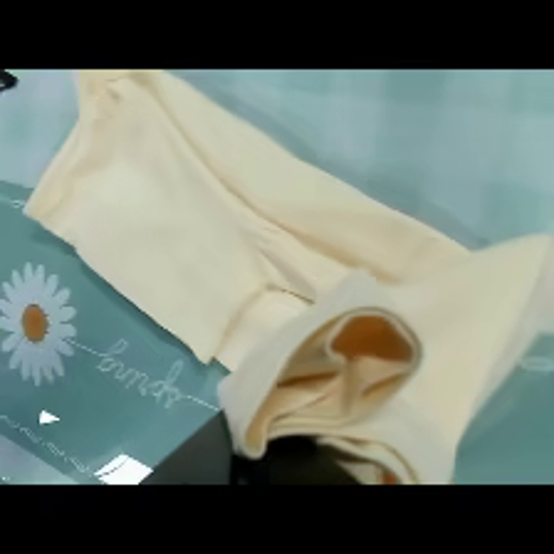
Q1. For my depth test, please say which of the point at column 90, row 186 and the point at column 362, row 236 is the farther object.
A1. The point at column 90, row 186.

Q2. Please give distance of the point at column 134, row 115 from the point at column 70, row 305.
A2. Roughly 198 millimetres.

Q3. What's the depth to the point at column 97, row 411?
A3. Roughly 561 millimetres.

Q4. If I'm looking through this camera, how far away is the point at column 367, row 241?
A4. Roughly 398 millimetres.

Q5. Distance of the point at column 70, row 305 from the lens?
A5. Roughly 570 millimetres.

